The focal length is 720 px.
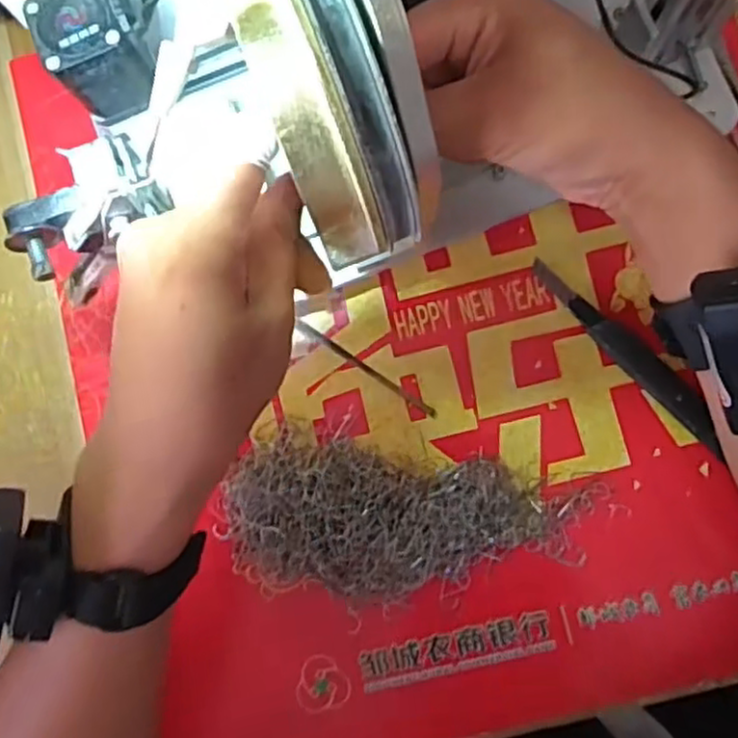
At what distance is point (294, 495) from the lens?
1.344ft

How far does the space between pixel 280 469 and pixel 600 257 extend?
22.5cm

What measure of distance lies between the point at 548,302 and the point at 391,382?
0.341 ft

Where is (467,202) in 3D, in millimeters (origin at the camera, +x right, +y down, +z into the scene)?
(59, -99, 430)

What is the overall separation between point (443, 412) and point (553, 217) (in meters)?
0.135

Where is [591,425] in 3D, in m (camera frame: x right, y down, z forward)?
(0.128, 0.033, 0.417)

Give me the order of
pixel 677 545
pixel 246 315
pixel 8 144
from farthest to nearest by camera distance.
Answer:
pixel 8 144
pixel 677 545
pixel 246 315

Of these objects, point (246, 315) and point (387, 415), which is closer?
point (246, 315)

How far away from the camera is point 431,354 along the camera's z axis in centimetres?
42.7

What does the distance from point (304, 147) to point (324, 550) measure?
0.781 feet

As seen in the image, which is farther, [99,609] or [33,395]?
[33,395]

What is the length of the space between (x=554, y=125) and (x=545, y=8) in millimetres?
41

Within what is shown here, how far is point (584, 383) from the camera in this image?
419mm

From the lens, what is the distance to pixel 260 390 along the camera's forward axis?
286 millimetres

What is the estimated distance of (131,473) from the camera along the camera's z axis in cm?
27.9

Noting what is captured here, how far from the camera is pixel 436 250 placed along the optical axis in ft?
1.431

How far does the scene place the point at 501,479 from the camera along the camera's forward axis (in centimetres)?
41.3

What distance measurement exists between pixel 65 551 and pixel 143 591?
3.5cm

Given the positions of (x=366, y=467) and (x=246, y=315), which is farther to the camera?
(x=366, y=467)

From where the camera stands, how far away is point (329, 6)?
9.21 inches

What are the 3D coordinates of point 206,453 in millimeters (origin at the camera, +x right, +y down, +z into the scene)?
(-63, 33, 279)

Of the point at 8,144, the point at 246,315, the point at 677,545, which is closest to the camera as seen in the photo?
the point at 246,315

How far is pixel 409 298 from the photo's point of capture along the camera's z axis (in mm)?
430
